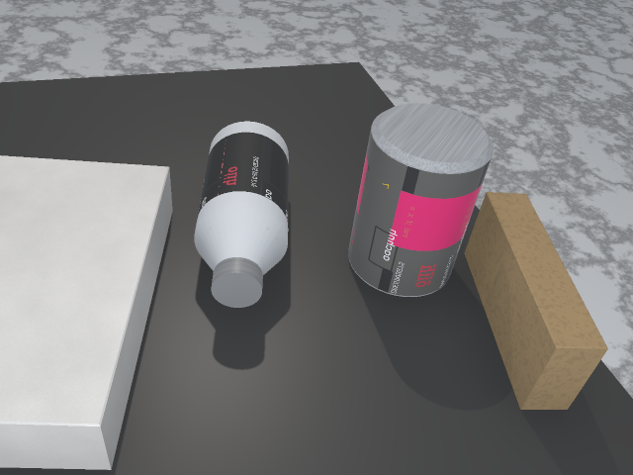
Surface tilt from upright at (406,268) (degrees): 0
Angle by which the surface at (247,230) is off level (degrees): 33
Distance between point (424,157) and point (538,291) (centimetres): 9.9
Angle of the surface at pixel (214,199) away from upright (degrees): 52
